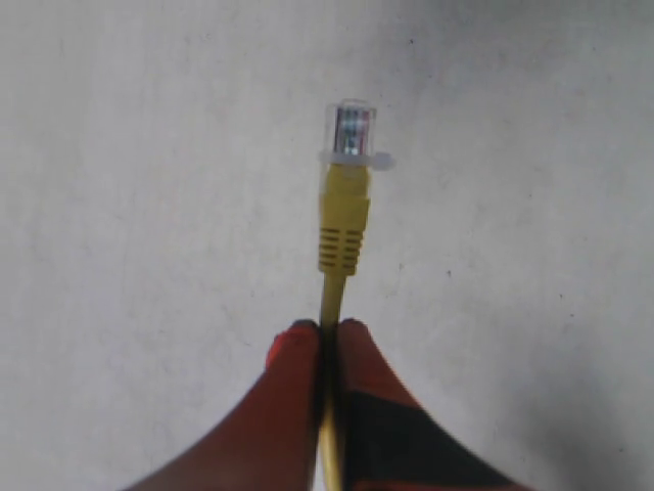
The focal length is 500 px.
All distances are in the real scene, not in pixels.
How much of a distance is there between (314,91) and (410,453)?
0.537 feet

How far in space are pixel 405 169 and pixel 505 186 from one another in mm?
38

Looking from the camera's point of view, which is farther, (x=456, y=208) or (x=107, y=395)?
(x=107, y=395)

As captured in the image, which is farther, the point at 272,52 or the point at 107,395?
the point at 107,395

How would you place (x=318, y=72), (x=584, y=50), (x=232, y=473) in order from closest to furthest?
(x=232, y=473) → (x=584, y=50) → (x=318, y=72)

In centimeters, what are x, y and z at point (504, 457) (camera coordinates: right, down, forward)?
(7.2, 9.4, 20.3)

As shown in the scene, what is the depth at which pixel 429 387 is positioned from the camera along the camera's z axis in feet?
0.684

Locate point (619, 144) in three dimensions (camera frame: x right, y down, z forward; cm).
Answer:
(10.5, -2.8, 18.2)

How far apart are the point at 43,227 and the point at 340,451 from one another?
0.197 meters

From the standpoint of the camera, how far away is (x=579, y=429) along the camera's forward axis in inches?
7.71

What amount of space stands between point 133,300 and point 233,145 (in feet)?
0.276

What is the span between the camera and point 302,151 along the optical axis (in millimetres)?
210

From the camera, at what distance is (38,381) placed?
0.240 meters

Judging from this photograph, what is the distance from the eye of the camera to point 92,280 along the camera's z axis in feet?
0.758

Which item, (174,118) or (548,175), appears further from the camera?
(174,118)

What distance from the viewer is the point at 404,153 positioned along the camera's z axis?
201 mm

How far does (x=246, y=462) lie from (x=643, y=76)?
7.29 inches

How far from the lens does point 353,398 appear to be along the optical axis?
0.273 ft

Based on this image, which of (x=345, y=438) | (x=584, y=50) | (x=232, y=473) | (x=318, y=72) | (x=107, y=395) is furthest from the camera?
(x=107, y=395)

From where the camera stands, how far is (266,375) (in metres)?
0.089

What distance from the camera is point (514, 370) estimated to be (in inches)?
7.85

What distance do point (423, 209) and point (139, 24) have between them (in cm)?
14.4

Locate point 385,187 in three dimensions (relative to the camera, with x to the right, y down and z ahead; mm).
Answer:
(25, -14, 204)
